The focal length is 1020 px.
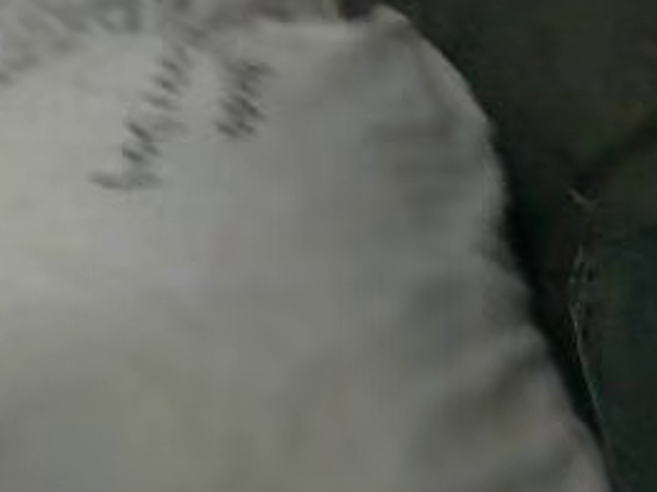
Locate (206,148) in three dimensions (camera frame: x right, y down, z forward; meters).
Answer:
(-0.055, -0.044, 0.455)

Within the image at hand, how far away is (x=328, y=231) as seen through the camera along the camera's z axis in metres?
0.421

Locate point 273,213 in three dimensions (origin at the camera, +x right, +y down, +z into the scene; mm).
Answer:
(-23, -13, 421)

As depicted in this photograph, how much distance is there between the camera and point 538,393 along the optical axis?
402 mm

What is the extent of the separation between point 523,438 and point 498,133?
0.213 metres

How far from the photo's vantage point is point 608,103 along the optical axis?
42.7cm

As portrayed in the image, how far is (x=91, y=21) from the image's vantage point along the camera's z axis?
35.25 inches

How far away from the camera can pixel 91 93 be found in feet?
1.717

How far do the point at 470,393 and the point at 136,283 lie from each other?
0.128 meters

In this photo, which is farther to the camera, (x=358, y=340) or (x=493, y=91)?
(x=493, y=91)

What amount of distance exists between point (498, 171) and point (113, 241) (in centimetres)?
21.4

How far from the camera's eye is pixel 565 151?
46.2 cm

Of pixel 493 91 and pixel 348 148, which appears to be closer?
pixel 348 148

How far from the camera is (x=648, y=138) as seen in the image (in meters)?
0.394

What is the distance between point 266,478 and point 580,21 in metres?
0.250

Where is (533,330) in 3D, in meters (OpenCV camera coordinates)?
(0.082, 0.035, 0.441)

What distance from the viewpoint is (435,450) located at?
34.5cm

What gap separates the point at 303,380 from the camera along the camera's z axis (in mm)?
352

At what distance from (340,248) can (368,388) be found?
0.075m

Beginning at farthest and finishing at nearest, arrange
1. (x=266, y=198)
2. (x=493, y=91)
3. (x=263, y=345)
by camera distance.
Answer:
(x=493, y=91)
(x=266, y=198)
(x=263, y=345)

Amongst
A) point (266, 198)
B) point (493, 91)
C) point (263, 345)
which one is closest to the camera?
point (263, 345)

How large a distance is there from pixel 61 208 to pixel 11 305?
60mm
